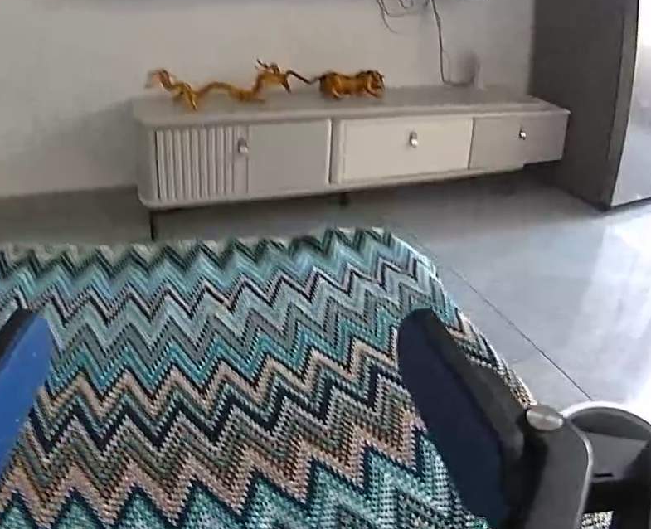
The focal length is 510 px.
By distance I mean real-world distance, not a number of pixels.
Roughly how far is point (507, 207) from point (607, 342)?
88.3 cm

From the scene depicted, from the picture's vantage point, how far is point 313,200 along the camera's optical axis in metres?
1.928

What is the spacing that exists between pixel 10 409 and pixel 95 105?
5.749 feet

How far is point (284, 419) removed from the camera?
0.403m

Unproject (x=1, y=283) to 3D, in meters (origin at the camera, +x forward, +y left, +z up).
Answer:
(0.505, 0.369, -0.036)

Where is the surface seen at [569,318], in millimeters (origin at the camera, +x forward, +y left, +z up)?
(1344, -703, -178)

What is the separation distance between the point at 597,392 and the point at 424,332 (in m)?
1.203

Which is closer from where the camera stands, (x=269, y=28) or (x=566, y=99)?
(x=269, y=28)

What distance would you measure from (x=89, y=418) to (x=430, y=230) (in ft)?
5.030

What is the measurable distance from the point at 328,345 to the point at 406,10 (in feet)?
5.813

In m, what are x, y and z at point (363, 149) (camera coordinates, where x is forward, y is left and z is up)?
(1.745, -0.138, 0.394)

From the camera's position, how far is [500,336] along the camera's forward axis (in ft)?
4.181

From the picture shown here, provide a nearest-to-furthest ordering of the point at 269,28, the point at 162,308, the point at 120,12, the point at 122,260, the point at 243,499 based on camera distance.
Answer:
the point at 243,499 < the point at 162,308 < the point at 122,260 < the point at 120,12 < the point at 269,28

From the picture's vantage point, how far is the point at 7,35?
134.8 cm

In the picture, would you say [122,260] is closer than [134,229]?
Yes

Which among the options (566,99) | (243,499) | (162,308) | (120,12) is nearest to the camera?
(243,499)

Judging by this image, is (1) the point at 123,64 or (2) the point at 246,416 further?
(1) the point at 123,64

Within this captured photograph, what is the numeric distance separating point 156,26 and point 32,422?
5.013 ft

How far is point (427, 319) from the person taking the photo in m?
0.116

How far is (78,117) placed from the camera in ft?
5.160

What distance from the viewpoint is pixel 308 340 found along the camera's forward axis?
0.495 metres

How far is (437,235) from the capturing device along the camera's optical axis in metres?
1.744

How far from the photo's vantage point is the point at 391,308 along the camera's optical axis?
0.546 metres
